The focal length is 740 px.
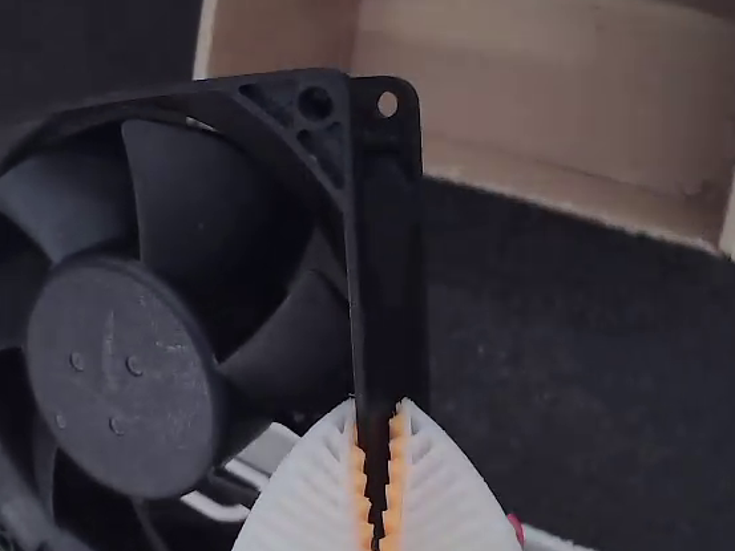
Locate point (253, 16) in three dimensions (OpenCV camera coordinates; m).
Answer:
(-0.041, -0.093, 0.243)

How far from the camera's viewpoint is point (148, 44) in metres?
0.364

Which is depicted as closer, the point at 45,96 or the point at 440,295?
the point at 440,295

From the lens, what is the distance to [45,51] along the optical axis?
0.414 meters

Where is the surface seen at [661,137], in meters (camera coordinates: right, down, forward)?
(0.107, -0.051, 0.244)

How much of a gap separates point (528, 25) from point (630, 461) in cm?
17.8

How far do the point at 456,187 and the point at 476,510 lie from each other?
7.57 inches

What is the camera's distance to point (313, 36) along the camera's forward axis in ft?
0.906

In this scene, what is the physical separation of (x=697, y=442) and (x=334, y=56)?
8.49 inches

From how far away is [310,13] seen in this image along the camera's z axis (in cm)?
27.1

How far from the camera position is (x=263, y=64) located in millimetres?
253

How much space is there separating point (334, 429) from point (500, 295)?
16.8 cm

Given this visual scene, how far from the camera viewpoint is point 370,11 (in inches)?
11.72

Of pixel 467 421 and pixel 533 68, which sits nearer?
pixel 533 68

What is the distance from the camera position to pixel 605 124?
25.4 cm

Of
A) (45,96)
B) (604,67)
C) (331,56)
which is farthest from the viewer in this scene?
(45,96)

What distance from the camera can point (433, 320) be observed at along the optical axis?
0.307 metres

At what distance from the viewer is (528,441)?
294 mm

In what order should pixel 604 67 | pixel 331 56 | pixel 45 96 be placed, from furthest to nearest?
pixel 45 96 > pixel 331 56 > pixel 604 67

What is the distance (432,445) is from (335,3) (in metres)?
0.213

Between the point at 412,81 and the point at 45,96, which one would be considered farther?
the point at 45,96

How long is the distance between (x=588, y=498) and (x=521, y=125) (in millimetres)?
156

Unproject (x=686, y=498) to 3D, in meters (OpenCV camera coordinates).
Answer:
(0.131, 0.090, 0.261)
